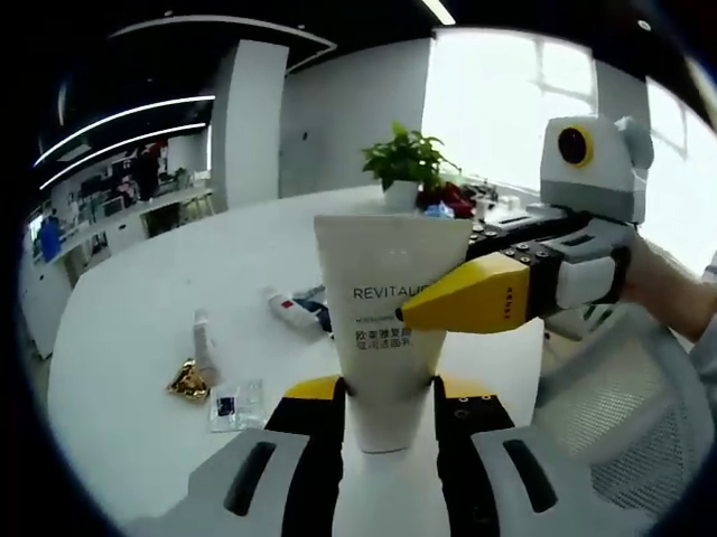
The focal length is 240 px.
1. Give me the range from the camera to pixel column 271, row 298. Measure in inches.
12
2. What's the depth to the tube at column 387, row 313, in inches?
4
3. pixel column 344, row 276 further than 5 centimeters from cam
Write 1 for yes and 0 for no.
1
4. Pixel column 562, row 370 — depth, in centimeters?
21
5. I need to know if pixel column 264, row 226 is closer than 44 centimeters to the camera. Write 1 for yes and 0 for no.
0
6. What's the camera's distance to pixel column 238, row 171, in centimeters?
207
